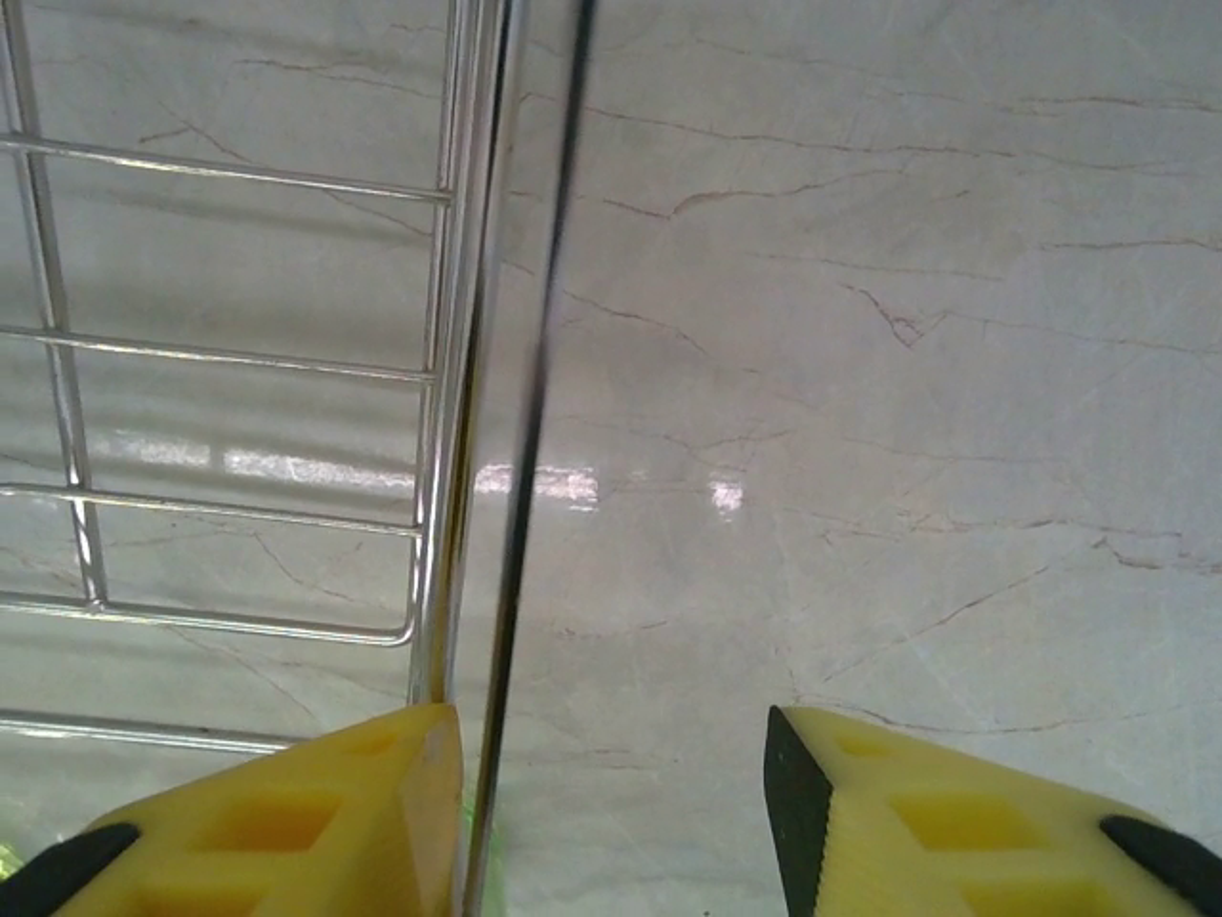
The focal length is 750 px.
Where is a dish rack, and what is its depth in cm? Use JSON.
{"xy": [434, 516], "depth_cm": 17.2}
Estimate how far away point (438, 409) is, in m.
0.16
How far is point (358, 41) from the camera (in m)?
0.13
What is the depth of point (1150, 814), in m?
0.23
